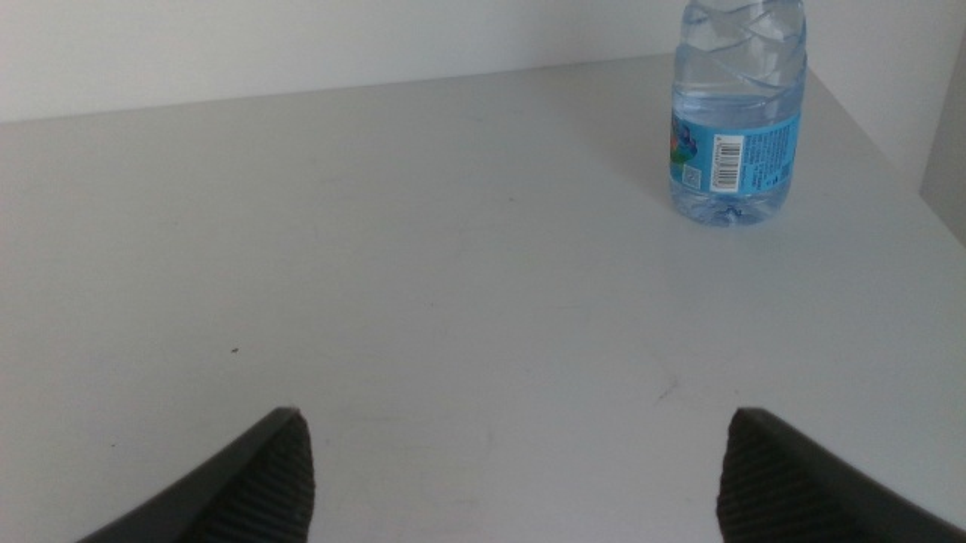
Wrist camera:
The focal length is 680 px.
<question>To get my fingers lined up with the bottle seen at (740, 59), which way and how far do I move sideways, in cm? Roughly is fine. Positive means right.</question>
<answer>12</answer>
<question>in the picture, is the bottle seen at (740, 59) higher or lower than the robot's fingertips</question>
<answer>higher</answer>
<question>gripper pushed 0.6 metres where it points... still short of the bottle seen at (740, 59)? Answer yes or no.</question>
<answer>no</answer>
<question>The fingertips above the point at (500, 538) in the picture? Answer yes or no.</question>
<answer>yes</answer>
